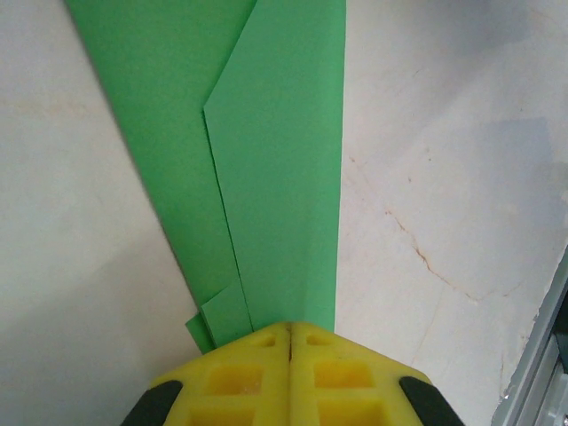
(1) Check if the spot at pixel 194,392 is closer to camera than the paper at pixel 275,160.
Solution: Yep.
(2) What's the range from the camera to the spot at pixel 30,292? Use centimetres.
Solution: ~6.0 centimetres.
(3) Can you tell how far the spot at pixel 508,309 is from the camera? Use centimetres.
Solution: ~18.8 centimetres.
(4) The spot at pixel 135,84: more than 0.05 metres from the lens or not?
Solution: Yep.
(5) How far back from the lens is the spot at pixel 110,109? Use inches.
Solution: ~2.6 inches.
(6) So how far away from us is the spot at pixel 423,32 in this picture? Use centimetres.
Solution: ~12.5 centimetres.
